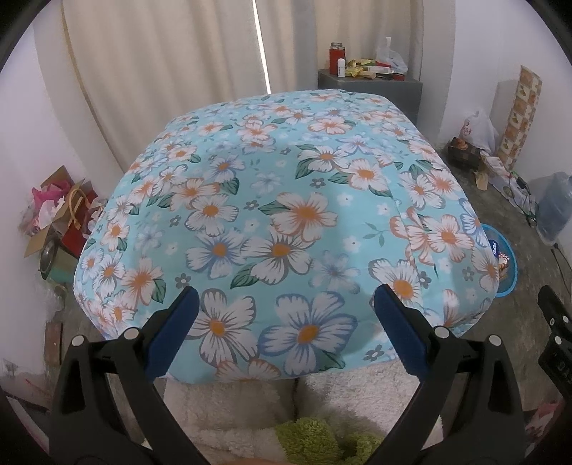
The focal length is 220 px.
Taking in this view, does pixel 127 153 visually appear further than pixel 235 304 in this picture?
Yes

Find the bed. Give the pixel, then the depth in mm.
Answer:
(286,214), 239 mm

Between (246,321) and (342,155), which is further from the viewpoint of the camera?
(342,155)

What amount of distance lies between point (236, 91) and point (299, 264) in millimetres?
1158

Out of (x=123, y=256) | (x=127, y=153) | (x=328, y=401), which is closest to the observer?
(x=328, y=401)

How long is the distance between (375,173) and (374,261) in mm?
130

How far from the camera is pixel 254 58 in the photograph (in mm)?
874

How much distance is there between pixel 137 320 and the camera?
0.174 m

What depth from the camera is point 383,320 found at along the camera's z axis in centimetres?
9.5

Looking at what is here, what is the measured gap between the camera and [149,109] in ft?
3.175

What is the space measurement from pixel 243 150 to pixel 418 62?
1.433m

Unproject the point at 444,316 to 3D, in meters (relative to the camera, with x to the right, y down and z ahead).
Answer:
(0.146, 0.082, 0.153)

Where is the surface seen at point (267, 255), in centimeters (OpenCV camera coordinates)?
(-1.9, 2.6, 21.0)

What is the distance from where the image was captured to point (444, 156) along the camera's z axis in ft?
3.432

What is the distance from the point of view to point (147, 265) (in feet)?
0.706

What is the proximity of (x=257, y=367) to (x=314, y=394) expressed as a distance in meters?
0.089

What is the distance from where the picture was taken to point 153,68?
0.790 m

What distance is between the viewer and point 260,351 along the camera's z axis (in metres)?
0.152
